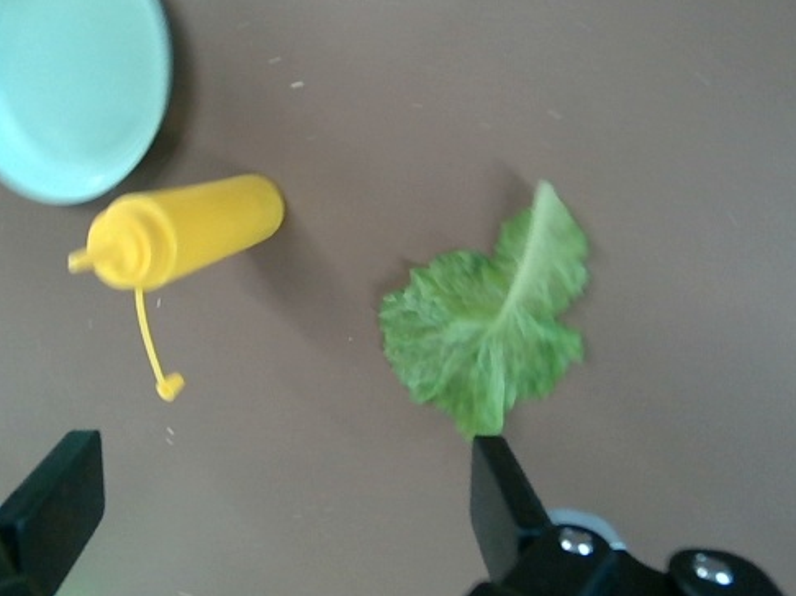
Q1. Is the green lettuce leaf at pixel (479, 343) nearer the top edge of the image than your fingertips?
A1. Yes.

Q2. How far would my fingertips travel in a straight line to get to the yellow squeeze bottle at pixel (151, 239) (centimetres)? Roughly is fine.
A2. 17 cm, roughly.

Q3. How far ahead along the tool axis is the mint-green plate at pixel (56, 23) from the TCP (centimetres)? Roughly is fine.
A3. It's 33 cm.

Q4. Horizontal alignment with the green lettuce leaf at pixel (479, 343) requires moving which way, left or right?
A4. right

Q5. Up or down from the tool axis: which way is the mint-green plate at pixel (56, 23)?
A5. For pointing at the mint-green plate at pixel (56, 23), the required vertical shift in the tool frame is up.

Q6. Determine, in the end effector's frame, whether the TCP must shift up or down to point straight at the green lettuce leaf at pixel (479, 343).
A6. For pointing at the green lettuce leaf at pixel (479, 343), the required vertical shift in the gripper frame is down.

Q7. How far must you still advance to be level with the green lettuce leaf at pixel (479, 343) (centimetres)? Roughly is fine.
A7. It's 22 cm.

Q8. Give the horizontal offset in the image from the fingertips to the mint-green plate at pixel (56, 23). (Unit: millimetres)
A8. Roughly 194 mm left for the mint-green plate at pixel (56, 23).

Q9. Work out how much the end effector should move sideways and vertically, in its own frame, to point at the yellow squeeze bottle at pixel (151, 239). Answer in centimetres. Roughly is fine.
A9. To line the gripper up with the yellow squeeze bottle at pixel (151, 239) in its own frame, it should move 8 cm left and 3 cm up.

